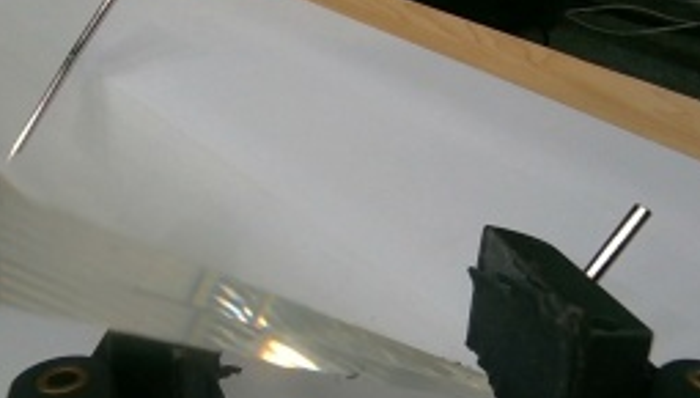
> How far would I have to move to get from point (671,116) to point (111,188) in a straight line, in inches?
Around 12.5 inches, point to point.
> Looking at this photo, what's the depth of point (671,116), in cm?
Its depth is about 37.1 centimeters.
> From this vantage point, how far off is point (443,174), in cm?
Roughly 29.2 centimeters from the viewpoint.
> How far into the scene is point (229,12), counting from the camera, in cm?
Looks like 43.4 centimeters.
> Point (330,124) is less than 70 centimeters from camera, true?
Yes
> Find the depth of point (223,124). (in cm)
Maybe 32.2 centimeters.
